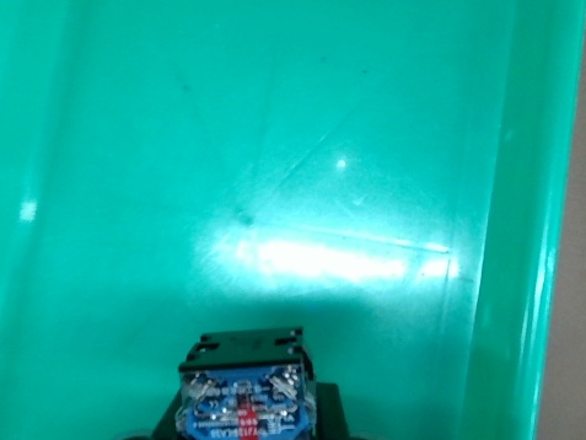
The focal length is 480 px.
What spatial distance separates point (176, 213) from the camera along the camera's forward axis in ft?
0.712

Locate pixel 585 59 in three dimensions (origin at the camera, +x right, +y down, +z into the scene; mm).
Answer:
(133, -73, 217)

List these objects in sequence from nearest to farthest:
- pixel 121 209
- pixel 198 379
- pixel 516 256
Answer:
pixel 198 379 → pixel 516 256 → pixel 121 209

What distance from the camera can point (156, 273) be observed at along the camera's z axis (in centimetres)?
21.3

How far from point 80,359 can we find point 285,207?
0.375 ft

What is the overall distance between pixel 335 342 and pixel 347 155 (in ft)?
0.273

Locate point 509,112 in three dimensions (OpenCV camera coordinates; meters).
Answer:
(0.097, -0.048, 0.215)

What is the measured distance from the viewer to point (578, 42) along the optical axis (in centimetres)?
19.7

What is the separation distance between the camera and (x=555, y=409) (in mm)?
196

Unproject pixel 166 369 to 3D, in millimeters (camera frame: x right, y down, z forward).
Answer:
(-56, 66, 206)

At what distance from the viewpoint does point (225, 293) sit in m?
0.210

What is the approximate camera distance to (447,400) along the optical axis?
7.81 inches

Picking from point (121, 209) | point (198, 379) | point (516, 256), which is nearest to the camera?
point (198, 379)

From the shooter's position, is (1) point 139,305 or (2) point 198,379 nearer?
(2) point 198,379

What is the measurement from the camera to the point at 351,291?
0.207 m

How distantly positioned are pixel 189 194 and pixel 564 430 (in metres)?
0.191

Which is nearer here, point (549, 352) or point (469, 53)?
point (549, 352)

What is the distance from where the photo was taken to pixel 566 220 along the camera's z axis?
0.207 metres

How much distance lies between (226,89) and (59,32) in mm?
87

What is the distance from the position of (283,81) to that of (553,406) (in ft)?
0.608

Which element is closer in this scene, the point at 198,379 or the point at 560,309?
the point at 198,379

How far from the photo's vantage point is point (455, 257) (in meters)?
0.207

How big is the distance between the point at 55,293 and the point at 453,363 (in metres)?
0.179
